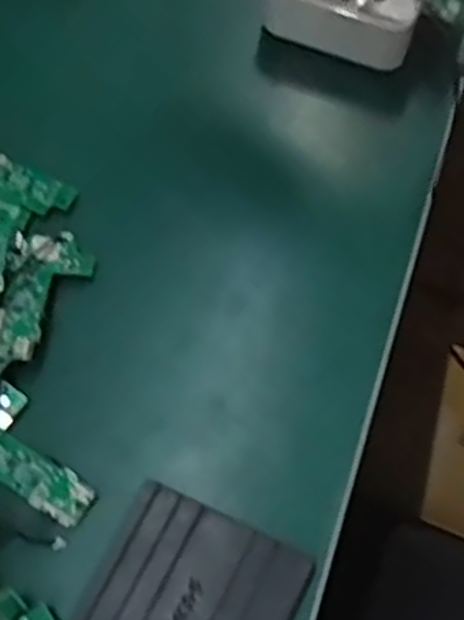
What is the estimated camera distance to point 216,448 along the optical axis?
421 millimetres

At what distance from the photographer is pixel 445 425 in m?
0.731

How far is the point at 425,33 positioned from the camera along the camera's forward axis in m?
0.500

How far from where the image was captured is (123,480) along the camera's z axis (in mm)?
421

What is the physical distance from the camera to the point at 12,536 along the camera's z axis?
1.342 ft

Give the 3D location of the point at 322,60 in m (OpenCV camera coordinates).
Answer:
(0.061, -0.160, 0.517)

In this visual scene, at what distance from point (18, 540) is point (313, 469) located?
0.522 ft

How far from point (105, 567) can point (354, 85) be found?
0.337m

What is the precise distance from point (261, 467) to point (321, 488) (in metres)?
0.035

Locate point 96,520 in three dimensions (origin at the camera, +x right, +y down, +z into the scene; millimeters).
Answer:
(-72, 113, 413)

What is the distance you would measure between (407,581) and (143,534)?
264mm

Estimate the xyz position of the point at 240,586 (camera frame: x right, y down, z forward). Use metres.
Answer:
(0.005, 0.143, 0.390)

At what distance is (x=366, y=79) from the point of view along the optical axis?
51.6 cm

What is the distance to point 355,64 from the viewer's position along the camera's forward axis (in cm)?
51.1

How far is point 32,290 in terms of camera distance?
450 millimetres

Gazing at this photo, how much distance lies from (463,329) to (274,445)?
429 millimetres

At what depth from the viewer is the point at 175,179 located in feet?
1.759

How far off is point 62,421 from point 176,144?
213mm
